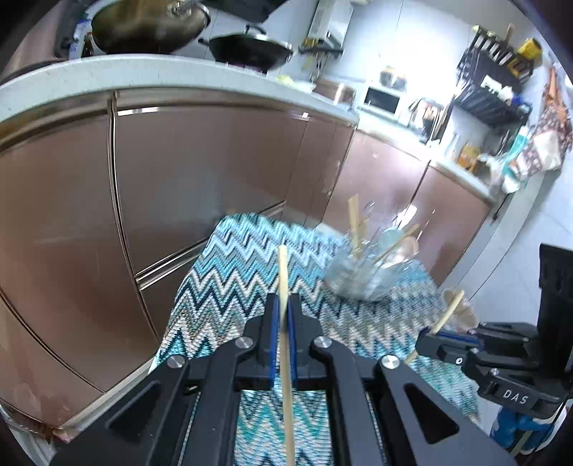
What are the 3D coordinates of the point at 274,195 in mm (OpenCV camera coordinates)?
(-30, -147, 696)

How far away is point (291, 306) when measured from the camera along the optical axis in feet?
0.356

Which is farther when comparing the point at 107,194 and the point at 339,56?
the point at 339,56

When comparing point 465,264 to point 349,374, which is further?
point 465,264

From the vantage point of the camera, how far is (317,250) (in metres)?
0.514

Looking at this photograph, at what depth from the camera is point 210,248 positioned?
424 millimetres

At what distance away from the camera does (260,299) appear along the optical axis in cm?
35.7

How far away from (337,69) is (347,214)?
122.4cm

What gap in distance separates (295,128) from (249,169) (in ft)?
0.664

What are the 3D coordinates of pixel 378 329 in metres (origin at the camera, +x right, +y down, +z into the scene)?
(0.175, 0.164, 0.357)

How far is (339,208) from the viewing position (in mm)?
1313

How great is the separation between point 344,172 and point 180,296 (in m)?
1.138

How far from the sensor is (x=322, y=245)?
0.534m

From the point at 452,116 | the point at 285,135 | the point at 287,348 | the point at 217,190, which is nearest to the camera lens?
the point at 287,348

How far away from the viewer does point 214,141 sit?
367 millimetres

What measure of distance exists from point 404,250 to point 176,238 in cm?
45.3

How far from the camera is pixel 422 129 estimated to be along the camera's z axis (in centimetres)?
120.7

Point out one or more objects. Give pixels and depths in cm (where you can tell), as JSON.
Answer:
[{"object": "white microwave", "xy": [381, 100], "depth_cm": 129.3}, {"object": "pale countertop", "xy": [178, 80], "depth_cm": 22.6}, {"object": "black rack", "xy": [486, 103]}]
